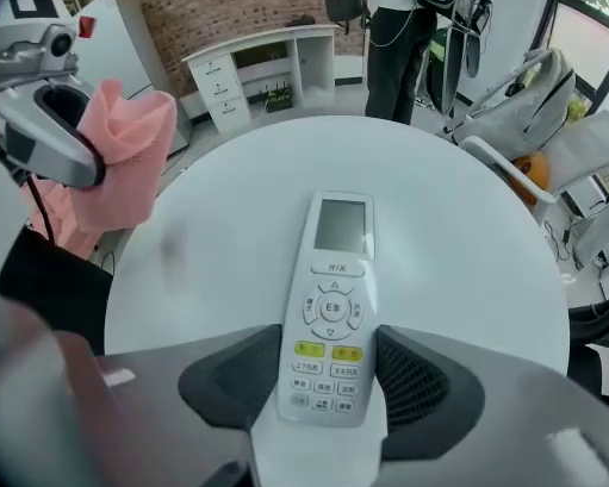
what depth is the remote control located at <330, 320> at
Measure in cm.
10.5 centimetres
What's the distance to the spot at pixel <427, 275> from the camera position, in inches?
4.3 inches
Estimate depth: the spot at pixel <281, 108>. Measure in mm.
1531 millimetres
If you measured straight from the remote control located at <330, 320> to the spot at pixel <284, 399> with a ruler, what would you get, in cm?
6.2 centimetres
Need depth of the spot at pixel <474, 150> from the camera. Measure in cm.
30.3 centimetres
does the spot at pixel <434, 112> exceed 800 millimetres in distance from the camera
Yes
